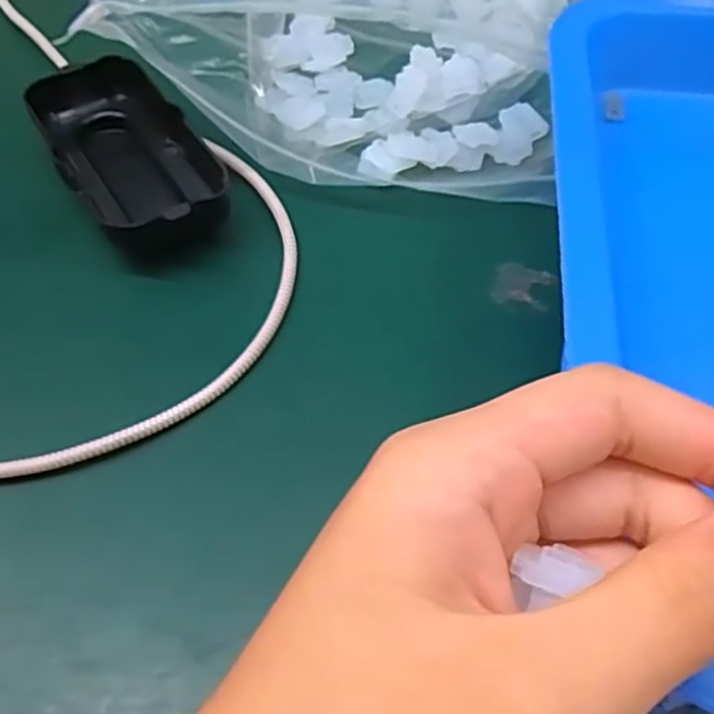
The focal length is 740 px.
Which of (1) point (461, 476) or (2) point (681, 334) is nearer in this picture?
(1) point (461, 476)

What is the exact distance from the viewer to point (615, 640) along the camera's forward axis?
4.15 inches

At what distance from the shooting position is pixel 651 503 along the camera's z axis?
0.449 feet

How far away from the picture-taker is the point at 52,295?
300 mm

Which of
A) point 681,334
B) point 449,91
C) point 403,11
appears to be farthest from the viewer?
point 403,11

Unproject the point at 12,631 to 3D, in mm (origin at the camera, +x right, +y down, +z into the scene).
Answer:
(-95, 75, 202)

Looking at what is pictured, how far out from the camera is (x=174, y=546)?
0.745ft

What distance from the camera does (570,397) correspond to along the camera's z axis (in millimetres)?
129

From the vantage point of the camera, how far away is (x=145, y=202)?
11.89 inches

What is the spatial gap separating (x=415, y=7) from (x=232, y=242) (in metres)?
0.184

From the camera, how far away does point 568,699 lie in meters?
0.100

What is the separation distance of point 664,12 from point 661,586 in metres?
0.240

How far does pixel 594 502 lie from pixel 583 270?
86 mm

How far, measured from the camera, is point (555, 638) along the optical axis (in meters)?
0.105

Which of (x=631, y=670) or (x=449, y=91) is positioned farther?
(x=449, y=91)

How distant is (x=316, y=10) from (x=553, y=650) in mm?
363

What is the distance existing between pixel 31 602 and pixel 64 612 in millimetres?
10

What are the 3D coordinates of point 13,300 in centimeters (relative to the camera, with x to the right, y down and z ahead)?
(-13.6, -2.2, 29.2)

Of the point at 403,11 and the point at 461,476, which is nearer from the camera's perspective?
the point at 461,476

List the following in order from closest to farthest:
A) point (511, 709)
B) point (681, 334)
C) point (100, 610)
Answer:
point (511, 709)
point (100, 610)
point (681, 334)

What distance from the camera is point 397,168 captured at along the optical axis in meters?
0.311

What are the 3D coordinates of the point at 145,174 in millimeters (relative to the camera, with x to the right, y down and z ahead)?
(-90, -78, 315)

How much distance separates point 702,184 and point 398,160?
120mm
